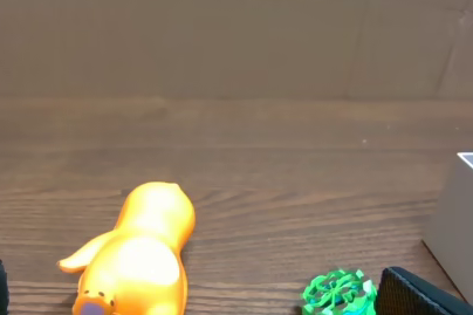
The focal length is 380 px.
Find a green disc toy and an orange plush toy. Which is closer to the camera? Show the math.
Green disc toy: pixel (340, 294), depth ≈ 24.7 cm
Orange plush toy: pixel (129, 307), depth ≈ 20.9 cm
Compare the depths: 20.9 < 24.7
Closer: orange plush toy
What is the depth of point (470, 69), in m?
0.583
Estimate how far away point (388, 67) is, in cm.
58.2
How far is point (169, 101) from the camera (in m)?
0.598
